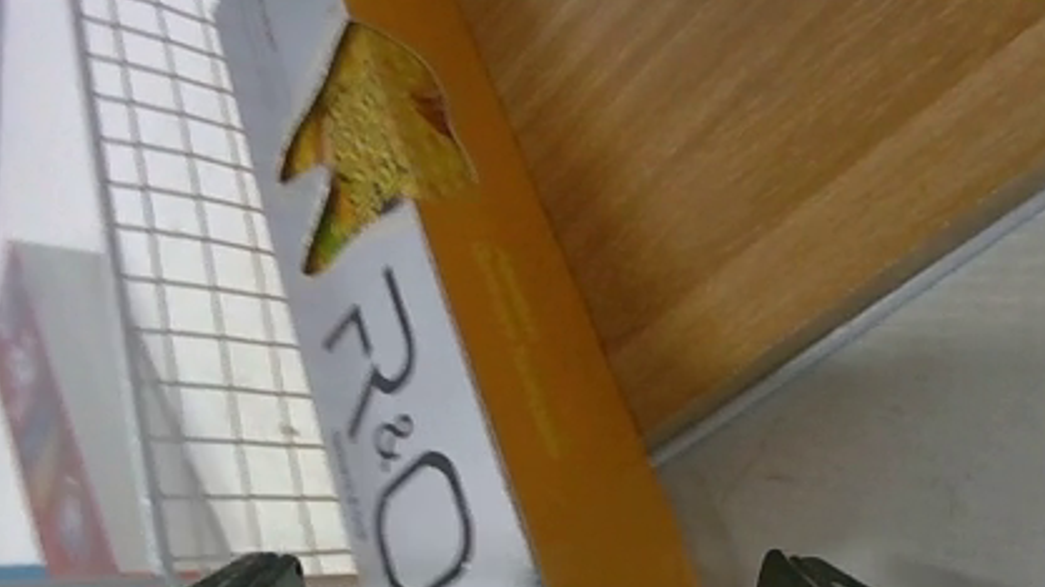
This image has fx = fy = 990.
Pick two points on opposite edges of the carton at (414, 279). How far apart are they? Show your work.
True span ≈ 5.6 cm
Edges: (292, 312), (554, 243)
Span in the image = sqrt((554 - 292)^2 + (312 - 243)^2) = 271 px
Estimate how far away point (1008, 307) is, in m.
0.15
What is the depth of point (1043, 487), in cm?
14.8
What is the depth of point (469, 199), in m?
0.19
